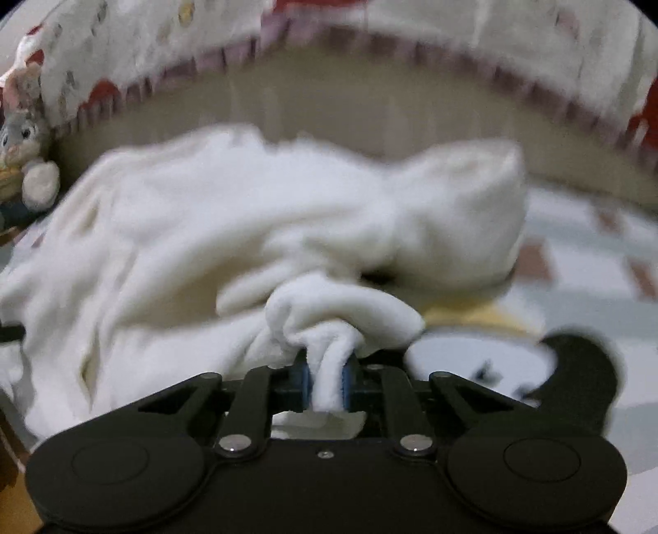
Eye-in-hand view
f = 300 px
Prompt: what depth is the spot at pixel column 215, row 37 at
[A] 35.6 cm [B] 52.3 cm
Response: [A] 35.6 cm

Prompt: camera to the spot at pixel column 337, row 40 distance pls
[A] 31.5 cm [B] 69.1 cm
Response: [A] 31.5 cm

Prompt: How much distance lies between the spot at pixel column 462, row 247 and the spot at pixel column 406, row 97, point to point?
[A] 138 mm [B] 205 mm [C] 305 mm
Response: [C] 305 mm

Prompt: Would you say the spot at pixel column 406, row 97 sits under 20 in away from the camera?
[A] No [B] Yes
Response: [B] Yes

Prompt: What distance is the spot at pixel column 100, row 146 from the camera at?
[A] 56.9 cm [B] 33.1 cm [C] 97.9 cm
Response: [A] 56.9 cm

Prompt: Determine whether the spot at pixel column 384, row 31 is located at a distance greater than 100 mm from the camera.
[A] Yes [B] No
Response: [A] Yes

